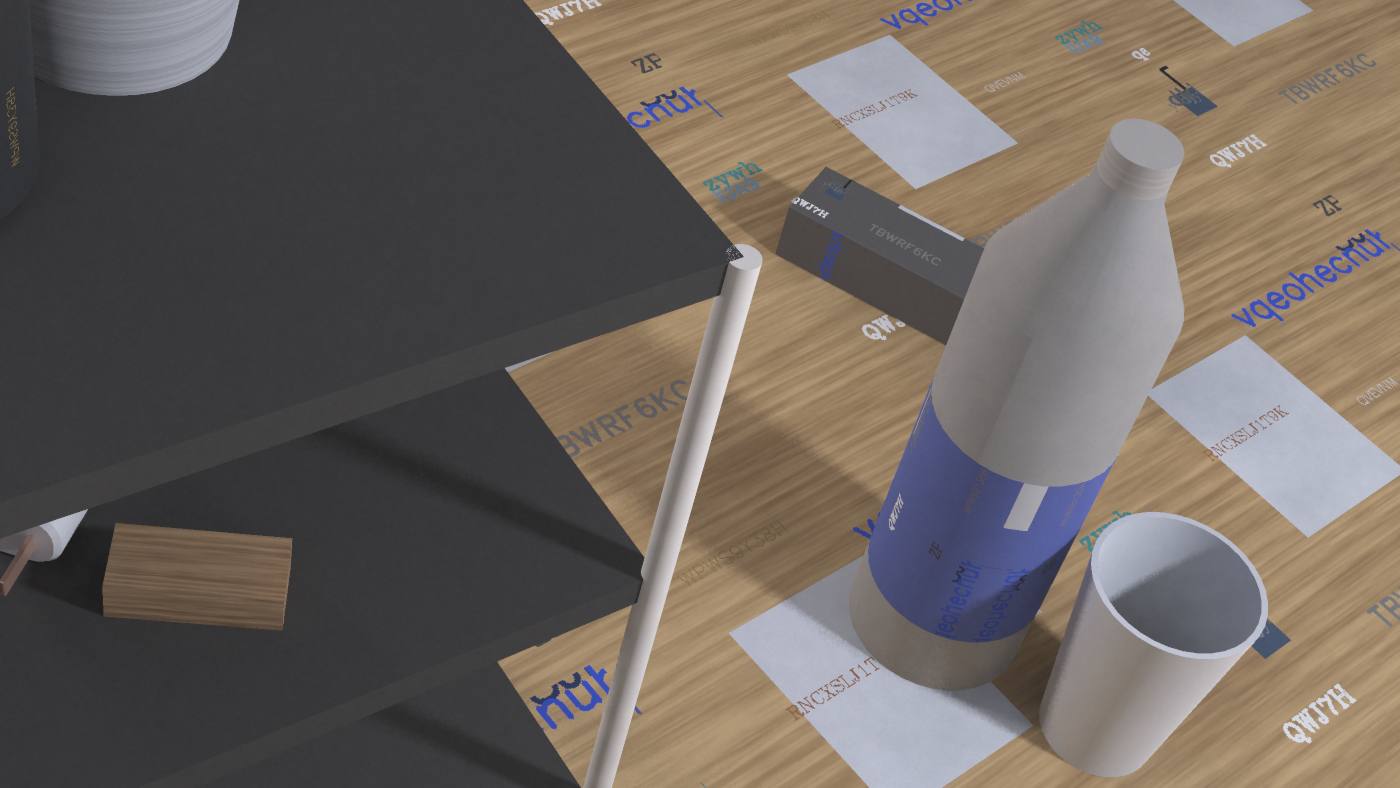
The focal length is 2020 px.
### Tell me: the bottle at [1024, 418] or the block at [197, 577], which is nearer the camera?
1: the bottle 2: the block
2

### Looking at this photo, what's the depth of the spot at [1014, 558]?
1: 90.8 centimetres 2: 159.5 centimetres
1

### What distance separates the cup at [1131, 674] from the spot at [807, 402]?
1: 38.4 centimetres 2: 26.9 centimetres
2

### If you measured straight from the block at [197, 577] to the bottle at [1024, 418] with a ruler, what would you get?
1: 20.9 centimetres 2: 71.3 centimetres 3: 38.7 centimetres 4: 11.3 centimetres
3

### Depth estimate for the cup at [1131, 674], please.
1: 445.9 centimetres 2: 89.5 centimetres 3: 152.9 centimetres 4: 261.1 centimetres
2

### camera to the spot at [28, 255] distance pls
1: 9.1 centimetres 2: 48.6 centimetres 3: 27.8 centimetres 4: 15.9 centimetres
2

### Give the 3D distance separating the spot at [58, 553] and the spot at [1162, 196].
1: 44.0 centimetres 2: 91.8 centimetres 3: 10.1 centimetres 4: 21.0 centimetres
1

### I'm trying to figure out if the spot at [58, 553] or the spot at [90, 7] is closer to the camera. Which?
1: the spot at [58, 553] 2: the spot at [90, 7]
2

